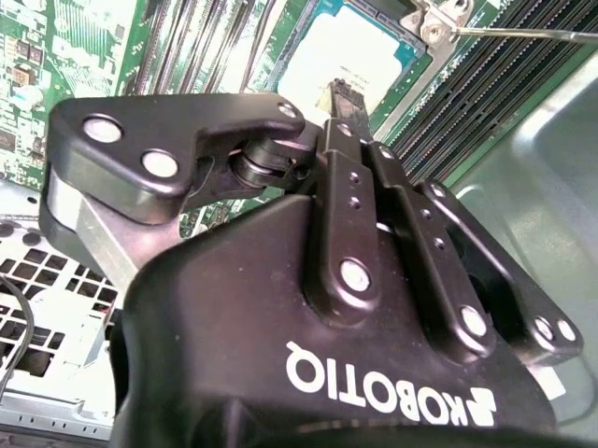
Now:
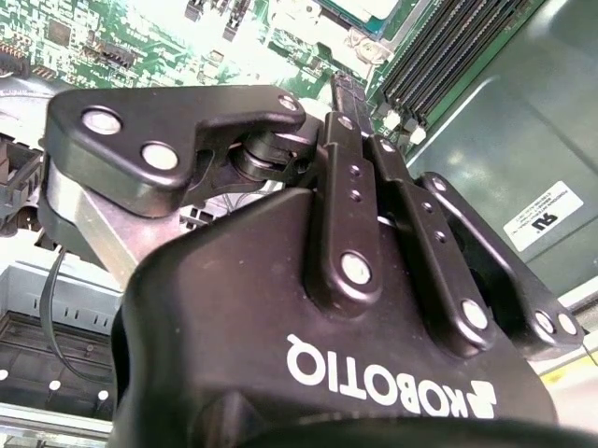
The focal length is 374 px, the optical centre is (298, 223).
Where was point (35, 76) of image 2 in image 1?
out of view
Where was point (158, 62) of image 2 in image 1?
hidden
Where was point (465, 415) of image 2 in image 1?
on the gripper
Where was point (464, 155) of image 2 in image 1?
hidden
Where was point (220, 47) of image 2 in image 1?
hidden
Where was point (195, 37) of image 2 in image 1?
hidden
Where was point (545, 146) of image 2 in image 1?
hidden
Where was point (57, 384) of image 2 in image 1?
out of view
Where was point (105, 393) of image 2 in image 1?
out of view
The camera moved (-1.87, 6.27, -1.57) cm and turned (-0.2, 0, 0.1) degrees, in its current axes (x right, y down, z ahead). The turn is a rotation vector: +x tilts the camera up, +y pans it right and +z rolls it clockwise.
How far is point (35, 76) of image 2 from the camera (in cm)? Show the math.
Same point in image 1: out of view, so can't triangulate
Depth: about 23.4 cm
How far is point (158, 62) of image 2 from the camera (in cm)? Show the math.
Same point in image 1: hidden, so can't triangulate
Depth: about 21.6 cm
